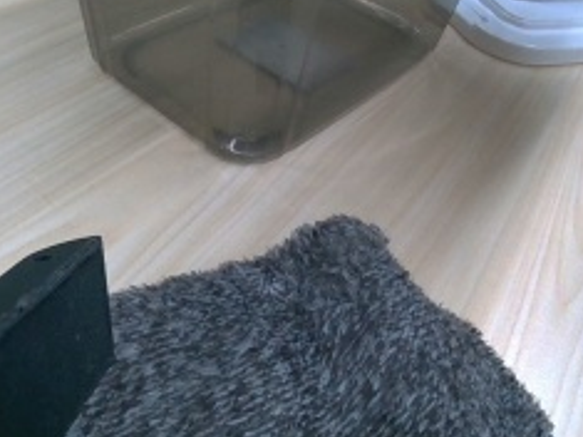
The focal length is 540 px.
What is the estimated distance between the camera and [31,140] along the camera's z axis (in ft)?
0.811

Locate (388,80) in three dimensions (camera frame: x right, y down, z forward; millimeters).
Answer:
(57, -81, 317)

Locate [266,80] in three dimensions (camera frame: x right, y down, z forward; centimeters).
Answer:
(-1.0, -5.7, 22.4)

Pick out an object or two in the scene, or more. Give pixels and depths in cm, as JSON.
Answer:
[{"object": "folded grey towel", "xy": [298, 383], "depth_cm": 15.4}, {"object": "container", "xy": [274, 38], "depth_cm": 20.7}, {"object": "white lid", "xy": [581, 11], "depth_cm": 40.2}]

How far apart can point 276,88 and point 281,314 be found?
9.9 centimetres

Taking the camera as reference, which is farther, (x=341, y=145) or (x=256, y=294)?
(x=341, y=145)

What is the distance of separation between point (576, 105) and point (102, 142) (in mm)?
289

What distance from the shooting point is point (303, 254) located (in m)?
0.202

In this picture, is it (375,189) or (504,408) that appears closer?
(504,408)

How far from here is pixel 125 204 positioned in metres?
0.230

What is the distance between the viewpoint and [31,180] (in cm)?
23.2

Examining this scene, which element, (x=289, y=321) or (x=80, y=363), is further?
(x=289, y=321)

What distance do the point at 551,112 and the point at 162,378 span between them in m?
0.290

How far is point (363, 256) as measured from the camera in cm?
17.8

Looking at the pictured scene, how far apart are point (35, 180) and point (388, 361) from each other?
0.169 meters

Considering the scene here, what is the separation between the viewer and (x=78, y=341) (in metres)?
0.082

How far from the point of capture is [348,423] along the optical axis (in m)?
0.146

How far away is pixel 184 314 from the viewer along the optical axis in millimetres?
171
